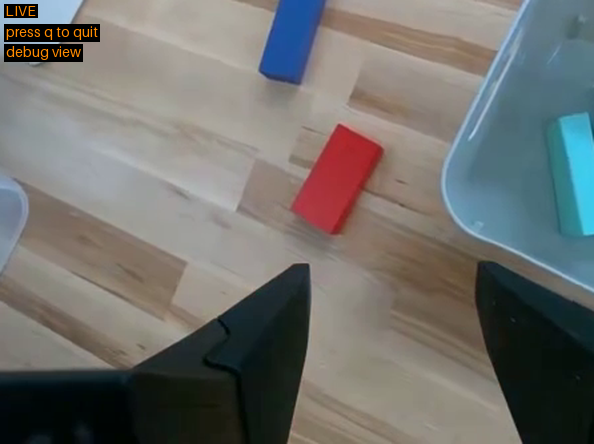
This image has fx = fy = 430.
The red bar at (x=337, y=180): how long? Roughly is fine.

0.06m

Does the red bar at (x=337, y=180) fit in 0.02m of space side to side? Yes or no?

no

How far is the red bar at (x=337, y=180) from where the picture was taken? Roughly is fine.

0.26m

